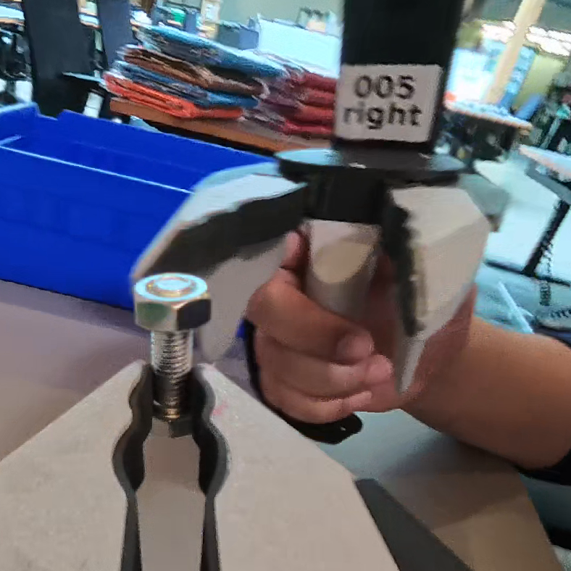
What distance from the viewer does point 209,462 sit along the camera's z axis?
10.0 cm

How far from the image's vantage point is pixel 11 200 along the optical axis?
1.376 feet

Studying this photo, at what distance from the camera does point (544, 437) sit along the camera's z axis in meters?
0.410

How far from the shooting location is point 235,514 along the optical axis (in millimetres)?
83

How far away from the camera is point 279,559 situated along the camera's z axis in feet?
0.247

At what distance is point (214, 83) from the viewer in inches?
68.57
